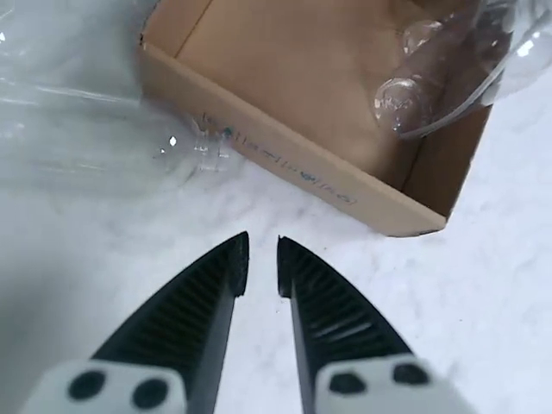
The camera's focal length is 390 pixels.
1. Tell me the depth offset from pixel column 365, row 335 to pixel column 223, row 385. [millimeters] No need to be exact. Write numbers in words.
one hundred one millimetres
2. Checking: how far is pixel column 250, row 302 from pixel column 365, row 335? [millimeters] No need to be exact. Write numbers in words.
one hundred seventeen millimetres
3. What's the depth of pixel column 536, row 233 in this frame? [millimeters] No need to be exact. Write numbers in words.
two hundred fifty-three millimetres
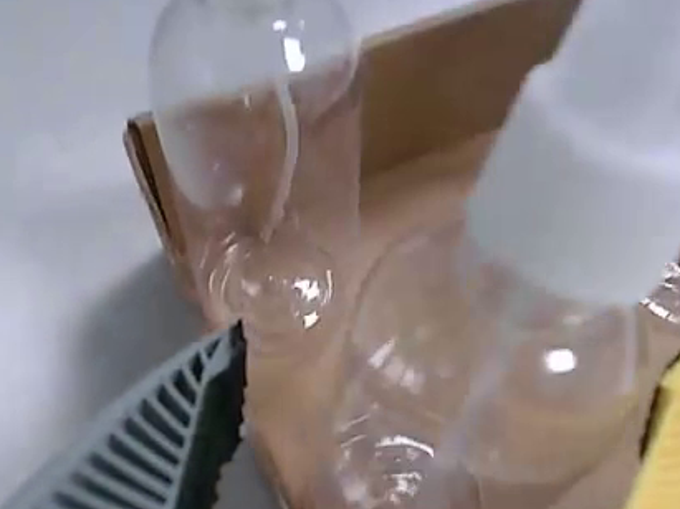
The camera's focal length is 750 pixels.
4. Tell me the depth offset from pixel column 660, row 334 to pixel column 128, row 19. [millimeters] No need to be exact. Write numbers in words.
fifty-nine millimetres
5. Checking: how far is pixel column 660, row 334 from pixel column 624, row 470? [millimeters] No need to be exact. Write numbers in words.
forty-two millimetres
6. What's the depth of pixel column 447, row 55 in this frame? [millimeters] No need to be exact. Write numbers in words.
one hundred ninety-four millimetres
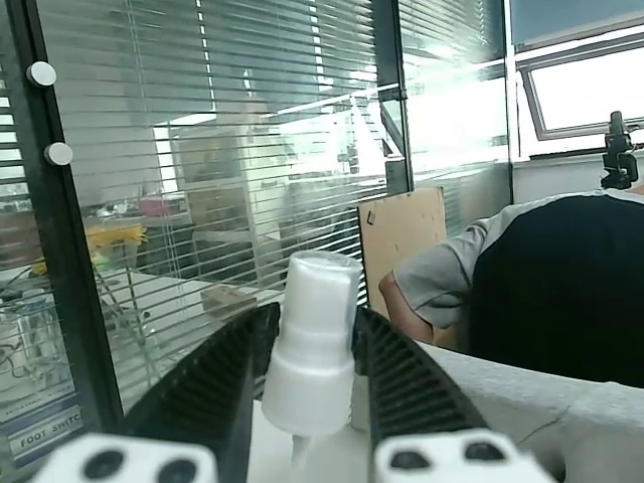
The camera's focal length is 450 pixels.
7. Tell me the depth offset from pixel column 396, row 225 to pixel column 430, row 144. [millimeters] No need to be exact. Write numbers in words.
three hundred eleven millimetres
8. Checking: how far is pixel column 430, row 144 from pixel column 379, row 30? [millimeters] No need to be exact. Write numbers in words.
four hundred fifty-one millimetres
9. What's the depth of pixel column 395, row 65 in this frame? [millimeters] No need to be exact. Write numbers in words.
one thousand three hundred eighty-six millimetres
